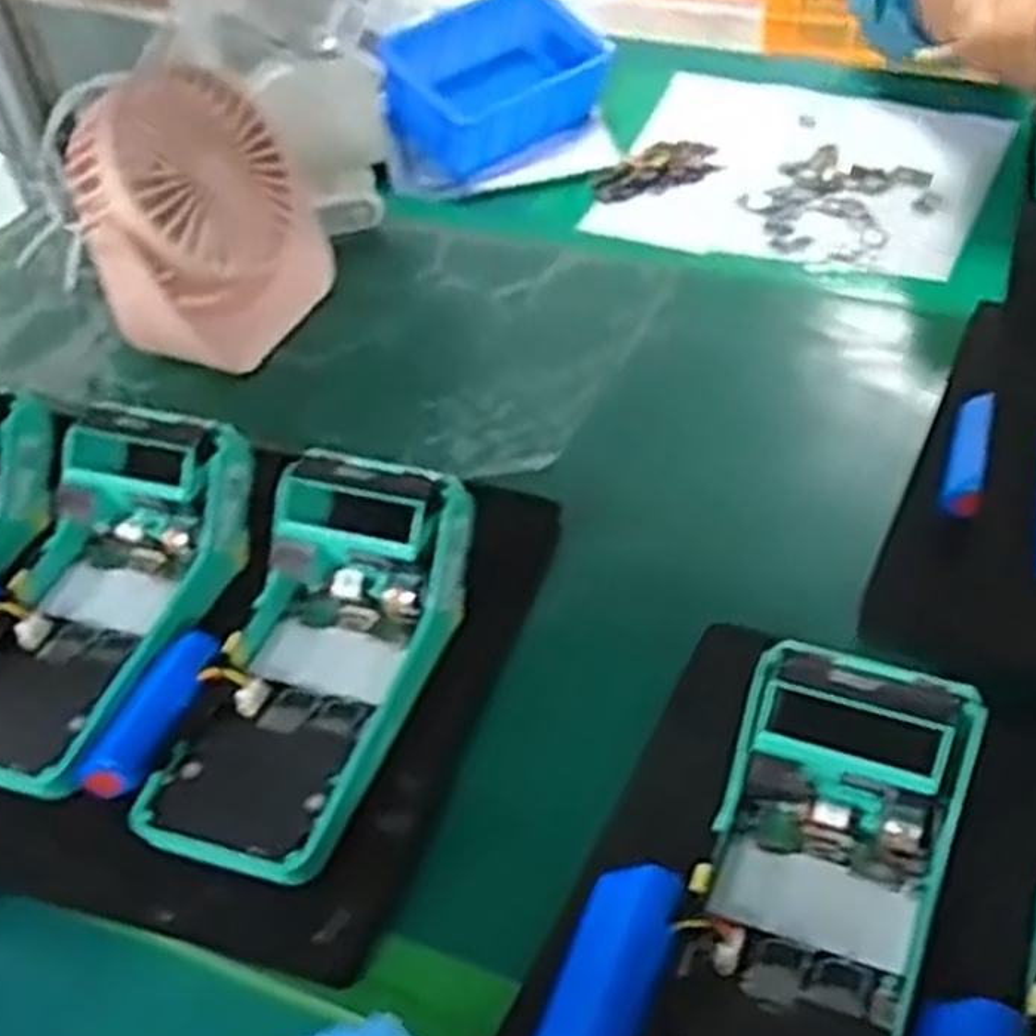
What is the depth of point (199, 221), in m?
0.594
